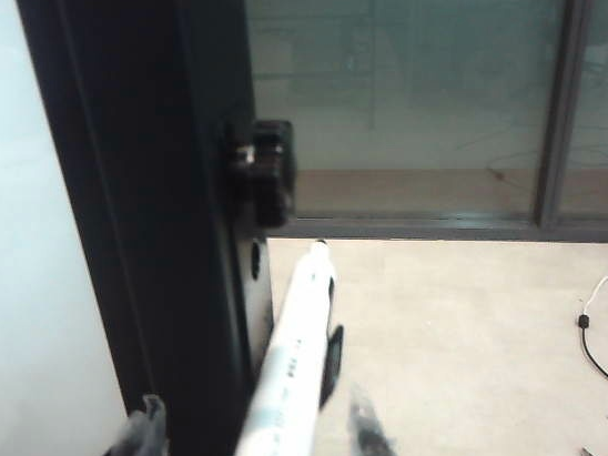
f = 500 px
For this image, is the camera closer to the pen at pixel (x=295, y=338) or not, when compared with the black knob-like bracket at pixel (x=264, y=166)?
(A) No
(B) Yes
(A)
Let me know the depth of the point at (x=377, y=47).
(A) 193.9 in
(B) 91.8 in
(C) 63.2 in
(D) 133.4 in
(C)
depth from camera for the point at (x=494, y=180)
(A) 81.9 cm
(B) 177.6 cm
(B)
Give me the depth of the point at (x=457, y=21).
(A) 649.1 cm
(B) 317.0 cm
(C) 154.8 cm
(C)
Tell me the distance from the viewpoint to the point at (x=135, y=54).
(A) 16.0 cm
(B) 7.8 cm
(B)
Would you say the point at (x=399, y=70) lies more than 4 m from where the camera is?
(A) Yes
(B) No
(B)
